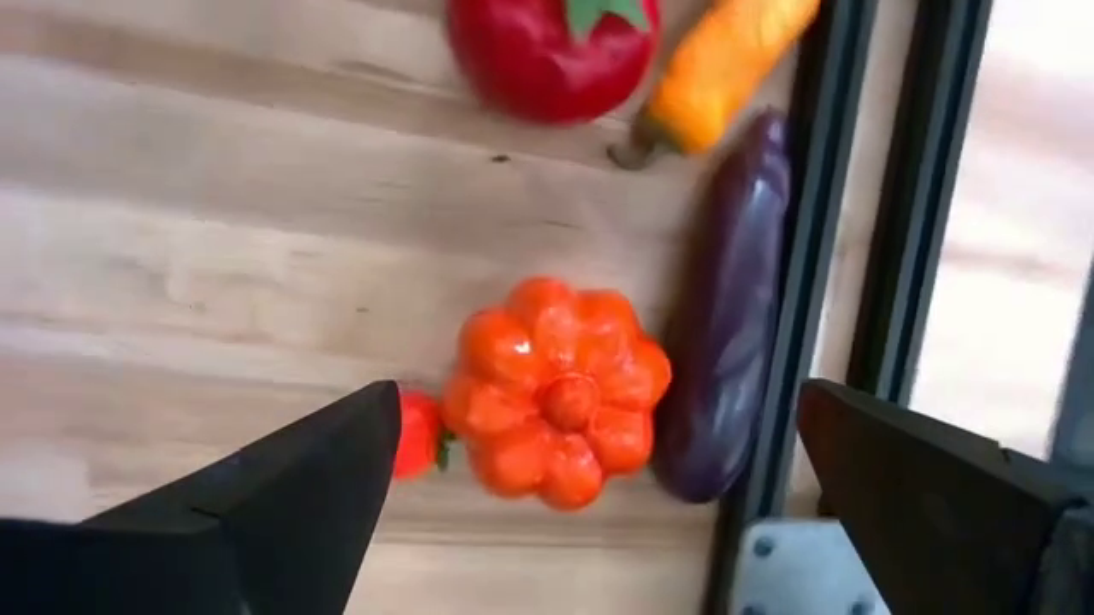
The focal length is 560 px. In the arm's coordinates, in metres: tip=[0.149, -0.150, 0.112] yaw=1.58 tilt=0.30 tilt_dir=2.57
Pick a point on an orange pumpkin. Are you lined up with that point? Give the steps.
Orange pumpkin: pixel (561, 393)
Spot straight below the gripper: (552, 341)
Offset right in the picture ≈ 0.002 m
Offset up in the picture ≈ -0.017 m
Picture right, in the arm's axes = (cos(yaw), sin(yaw)) = (cos(1.58), sin(1.58)) = (-0.009, 1.000)
Picture up, in the arm's axes = (-sin(yaw), cos(yaw)) = (-1.000, -0.009)
Move = offset right × picture right + offset up × picture up = 0.002 × (-0.009, 1.000) + (-0.017) × (-1.000, -0.009) = (0.017, 0.002) m
New position = tip + move = (0.149, -0.150) + (0.017, 0.002) = (0.166, -0.148) m
Distance to move = √(0.017² + 0.002²) = 0.017 m
Lined up (within 0.02 m)? 0.017 < 0.02, so yes
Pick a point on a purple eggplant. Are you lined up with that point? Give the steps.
Purple eggplant: pixel (727, 308)
Spot straight below the gripper: (552, 341)
Offset right in the picture ≈ 0.073 m
Offset up in the picture ≈ 0.007 m
Picture right, in the arm's axes = (cos(yaw), sin(yaw)) = (cos(1.58), sin(1.58)) = (-0.009, 1.000)
Picture up, in the arm's axes = (-sin(yaw), cos(yaw)) = (-1.000, -0.009)
Move = offset right × picture right + offset up × picture up = 0.073 × (-0.009, 1.000) + 0.007 × (-1.000, -0.009) = (-0.008, 0.073) m
New position = tip + move = (0.149, -0.150) + (-0.008, 0.073) = (0.141, -0.077) m
Distance to move = √((-0.008)² + 0.073²) = 0.073 m
Lined up (within 0.02 m)? 0.073 ≥ 0.02, so no
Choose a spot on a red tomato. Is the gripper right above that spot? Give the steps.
Red tomato: pixel (551, 50)
Spot straight below the gripper: (552, 341)
Offset right in the picture ≈ -0.002 m
Offset up in the picture ≈ 0.090 m
Picture right, in the arm's axes = (cos(yaw), sin(yaw)) = (cos(1.58), sin(1.58)) = (-0.009, 1.000)
Picture up, in the arm's axes = (-sin(yaw), cos(yaw)) = (-1.000, -0.009)
Move = offset right × picture right + offset up × picture up = -0.002 × (-0.009, 1.000) + 0.090 × (-1.000, -0.009) = (-0.090, -0.003) m
New position = tip + move = (0.149, -0.150) + (-0.090, -0.003) = (0.059, -0.153) m
Distance to move = √((-0.090)² + (-0.003)²) = 0.090 m
Lined up (within 0.02 m)? 0.090 ≥ 0.02, so no
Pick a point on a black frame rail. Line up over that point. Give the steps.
Black frame rail: pixel (905, 219)
Spot straight below the gripper: (552, 341)
Offset right in the picture ≈ 0.164 m
Offset up in the picture ≈ 0.044 m
Picture right, in the arm's axes = (cos(yaw), sin(yaw)) = (cos(1.58), sin(1.58)) = (-0.009, 1.000)
Picture up, in the arm's axes = (-sin(yaw), cos(yaw)) = (-1.000, -0.009)
Move = offset right × picture right + offset up × picture up = 0.164 × (-0.009, 1.000) + 0.044 × (-1.000, -0.009) = (-0.045, 0.164) m
New position = tip + move = (0.149, -0.150) + (-0.045, 0.164) = (0.104, 0.014) m
Distance to move = √((-0.045)² + 0.164²) = 0.170 m
Lined up before the move (within 0.02 m)? 0.170 ≥ 0.02, so no
